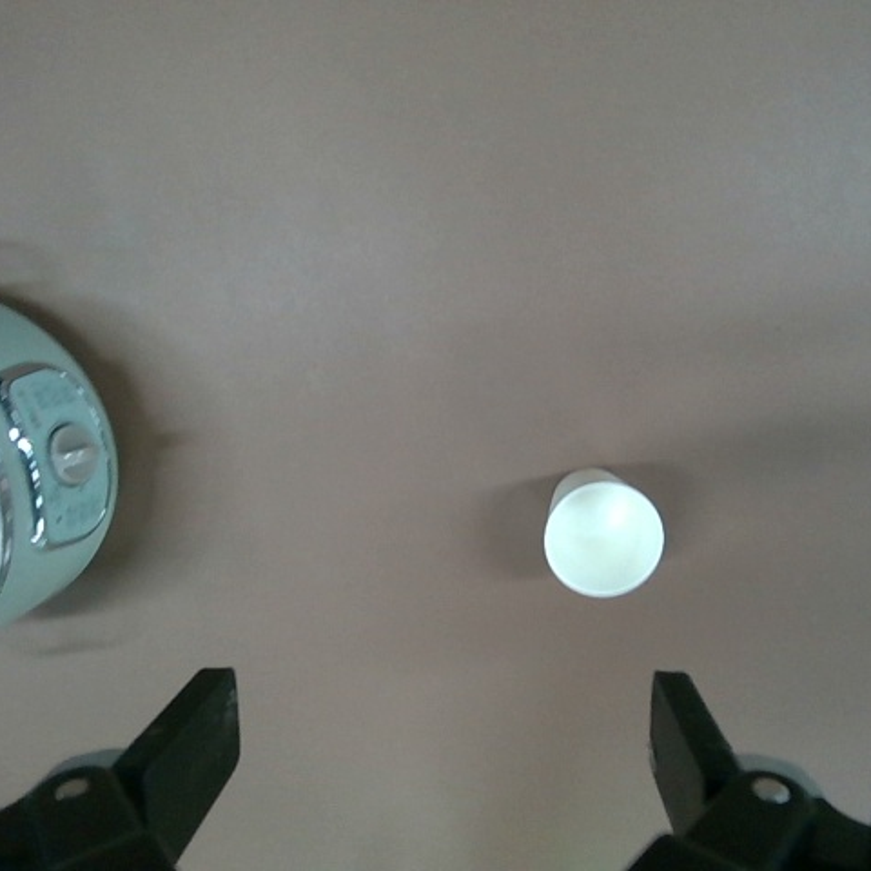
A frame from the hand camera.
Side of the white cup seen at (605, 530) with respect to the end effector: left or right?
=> Right.
